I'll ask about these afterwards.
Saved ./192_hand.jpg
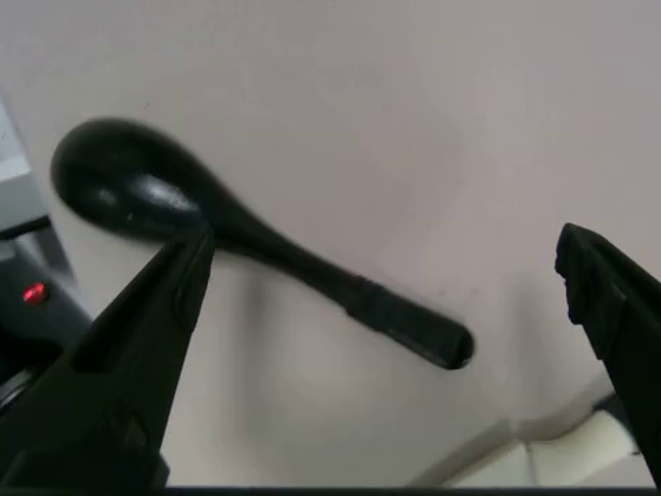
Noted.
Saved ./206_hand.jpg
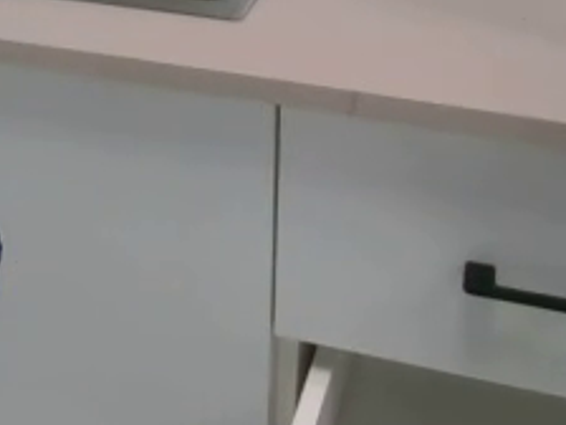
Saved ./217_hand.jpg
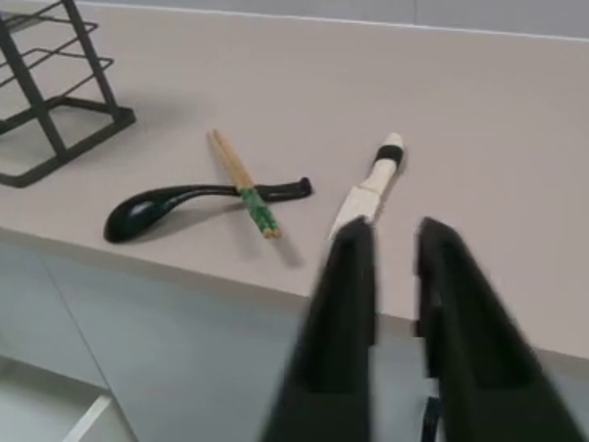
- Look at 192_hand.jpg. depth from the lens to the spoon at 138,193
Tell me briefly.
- 147 millimetres.
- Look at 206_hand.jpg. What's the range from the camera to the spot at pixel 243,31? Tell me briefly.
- Around 561 millimetres.
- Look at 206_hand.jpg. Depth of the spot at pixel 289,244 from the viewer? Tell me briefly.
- Maybe 600 millimetres.
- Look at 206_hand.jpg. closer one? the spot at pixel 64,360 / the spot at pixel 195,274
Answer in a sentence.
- It looks like the spot at pixel 195,274 is nearer.
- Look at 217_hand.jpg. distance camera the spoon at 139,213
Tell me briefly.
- 416 millimetres.
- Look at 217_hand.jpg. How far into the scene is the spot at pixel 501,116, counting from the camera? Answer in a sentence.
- The camera is 557 millimetres from the spot at pixel 501,116.
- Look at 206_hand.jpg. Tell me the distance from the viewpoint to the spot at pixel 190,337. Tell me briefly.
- Estimated at 684 millimetres.
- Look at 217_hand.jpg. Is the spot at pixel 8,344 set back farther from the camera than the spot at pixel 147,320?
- Yes
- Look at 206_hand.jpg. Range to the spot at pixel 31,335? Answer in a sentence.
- I'd say 734 millimetres.
